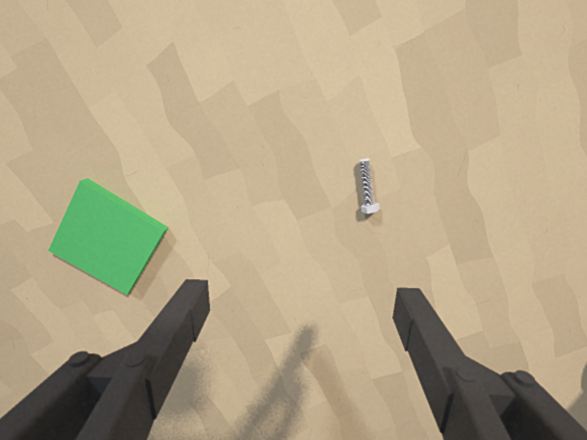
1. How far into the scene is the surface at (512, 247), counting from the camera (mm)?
206
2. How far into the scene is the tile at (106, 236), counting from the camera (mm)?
208
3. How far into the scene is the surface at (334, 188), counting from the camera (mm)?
199
